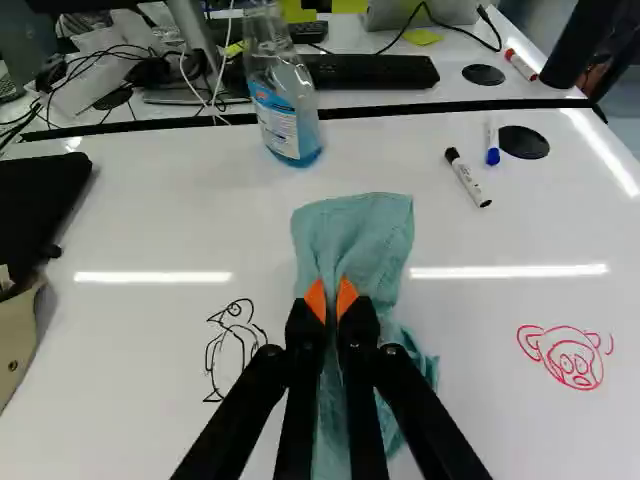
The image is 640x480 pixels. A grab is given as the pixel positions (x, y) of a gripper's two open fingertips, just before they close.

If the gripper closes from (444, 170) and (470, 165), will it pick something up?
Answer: Yes

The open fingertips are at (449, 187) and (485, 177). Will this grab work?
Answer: Yes

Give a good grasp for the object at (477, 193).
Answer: [[455, 191], [471, 163]]

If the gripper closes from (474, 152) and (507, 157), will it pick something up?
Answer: Yes

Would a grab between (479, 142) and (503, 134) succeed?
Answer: Yes

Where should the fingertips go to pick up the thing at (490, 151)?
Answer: [[480, 141], [502, 145]]

